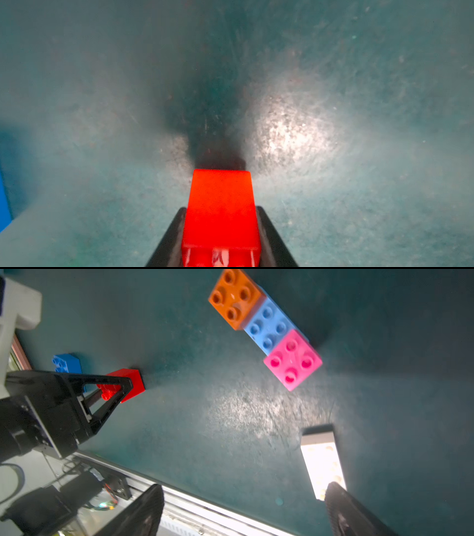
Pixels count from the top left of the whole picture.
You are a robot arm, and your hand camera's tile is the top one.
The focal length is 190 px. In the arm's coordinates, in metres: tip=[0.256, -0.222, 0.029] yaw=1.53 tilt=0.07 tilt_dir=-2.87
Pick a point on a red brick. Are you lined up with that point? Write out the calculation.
Red brick: at (220, 191)
Where the gripper would land: (220, 222)
Error right in the image ≈ -0.001 m
Error up in the image ≈ 0.016 m
Image right, in the arm's axes = (cos(yaw), sin(yaw)) = (cos(1.53), sin(1.53)) = (0.041, 0.999)
Image up, in the arm's axes = (-sin(yaw), cos(yaw)) = (-0.999, 0.041)
Move = error right × image right + error up × image up = -0.001 × (0.041, 0.999) + 0.016 × (-0.999, 0.041) = (-0.016, 0.000) m
Goal = tip + move = (0.256, -0.222) + (-0.016, 0.000) = (0.240, -0.222) m
Distance to move = √((-0.016)² + 0.000²) = 0.016 m
Lined up (within 0.02 m)? 0.016 < 0.02, so yes
